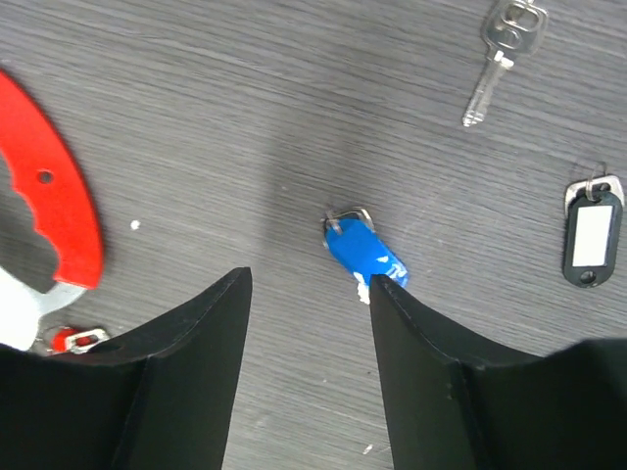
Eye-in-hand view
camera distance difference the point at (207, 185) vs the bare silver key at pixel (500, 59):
2.7 centimetres
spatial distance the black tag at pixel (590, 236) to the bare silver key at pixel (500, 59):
9.1 centimetres
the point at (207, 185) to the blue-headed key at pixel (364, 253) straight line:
8.4 centimetres
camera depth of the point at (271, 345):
21.1 centimetres
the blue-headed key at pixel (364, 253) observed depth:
18.6 centimetres
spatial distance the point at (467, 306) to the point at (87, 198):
20.1 centimetres
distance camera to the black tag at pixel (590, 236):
17.6 centimetres
